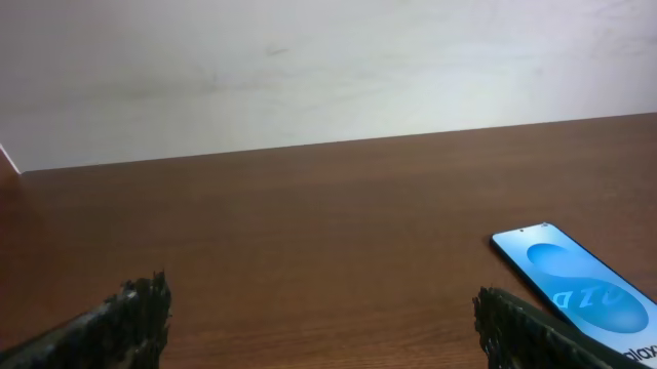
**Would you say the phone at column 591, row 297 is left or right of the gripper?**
right

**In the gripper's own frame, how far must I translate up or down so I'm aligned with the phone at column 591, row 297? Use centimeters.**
down 13.5

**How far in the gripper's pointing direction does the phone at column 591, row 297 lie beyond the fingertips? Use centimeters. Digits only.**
13.8

